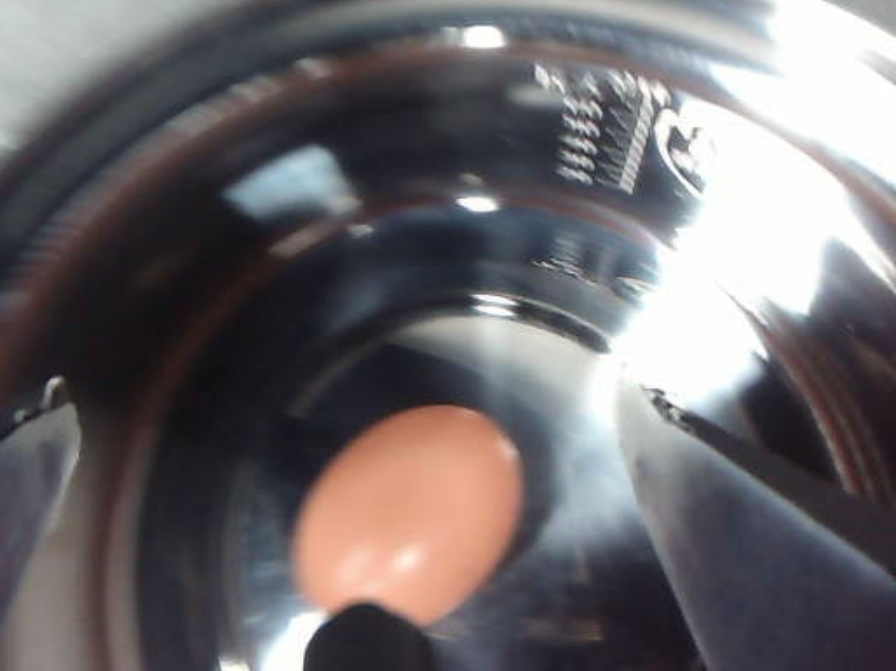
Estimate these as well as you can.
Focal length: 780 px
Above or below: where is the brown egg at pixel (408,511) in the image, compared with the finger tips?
below
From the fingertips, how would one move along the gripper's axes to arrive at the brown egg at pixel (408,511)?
right by 0.012 metres, down by 0.042 metres and forward by 0.023 metres
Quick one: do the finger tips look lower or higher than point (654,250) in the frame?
lower
